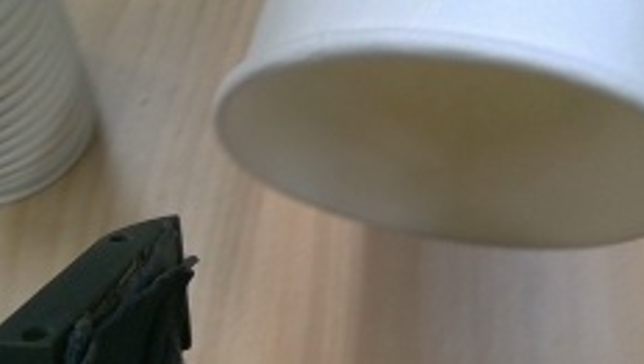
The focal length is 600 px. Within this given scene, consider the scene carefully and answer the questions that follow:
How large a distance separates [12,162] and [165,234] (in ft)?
0.388

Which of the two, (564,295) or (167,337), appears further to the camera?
(564,295)

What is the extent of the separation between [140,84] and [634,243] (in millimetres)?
198

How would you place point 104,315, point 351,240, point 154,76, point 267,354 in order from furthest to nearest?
point 154,76
point 351,240
point 267,354
point 104,315

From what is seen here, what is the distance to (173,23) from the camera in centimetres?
24.6

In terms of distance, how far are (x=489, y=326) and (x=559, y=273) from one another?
37mm

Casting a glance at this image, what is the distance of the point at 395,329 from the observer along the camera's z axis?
199 mm

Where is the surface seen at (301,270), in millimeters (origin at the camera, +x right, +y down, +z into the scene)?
(-7, 30, 205)

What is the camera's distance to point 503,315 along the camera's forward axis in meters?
0.206

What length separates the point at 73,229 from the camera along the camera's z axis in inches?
7.96

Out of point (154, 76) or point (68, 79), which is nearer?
point (68, 79)

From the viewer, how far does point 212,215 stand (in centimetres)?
21.0

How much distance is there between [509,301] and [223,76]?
5.35 inches

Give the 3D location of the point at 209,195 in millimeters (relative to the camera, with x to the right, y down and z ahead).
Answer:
(-39, 5, 214)

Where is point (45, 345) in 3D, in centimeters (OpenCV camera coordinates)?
(-2.9, 1.7, 6.3)

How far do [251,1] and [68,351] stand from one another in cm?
21.1

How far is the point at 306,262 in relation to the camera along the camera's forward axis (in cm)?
20.6

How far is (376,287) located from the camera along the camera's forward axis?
0.673ft

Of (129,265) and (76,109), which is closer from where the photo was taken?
(129,265)

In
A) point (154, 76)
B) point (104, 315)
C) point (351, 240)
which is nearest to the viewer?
point (104, 315)

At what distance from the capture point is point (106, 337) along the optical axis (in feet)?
0.238

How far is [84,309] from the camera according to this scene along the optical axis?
7.1 cm

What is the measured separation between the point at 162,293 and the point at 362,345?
4.67 inches
